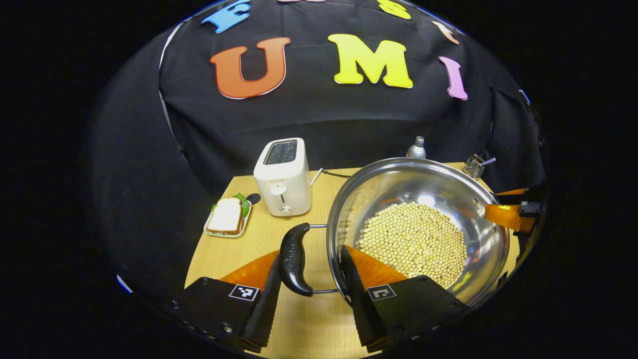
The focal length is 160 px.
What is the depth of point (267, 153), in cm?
42.4
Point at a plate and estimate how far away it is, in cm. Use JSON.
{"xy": [209, 230], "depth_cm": 34.1}
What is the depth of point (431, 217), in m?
0.20
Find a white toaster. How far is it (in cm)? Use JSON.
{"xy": [282, 177], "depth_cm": 33.5}
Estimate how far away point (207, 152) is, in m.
0.57
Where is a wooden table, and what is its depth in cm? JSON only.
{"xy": [239, 254], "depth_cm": 32.1}
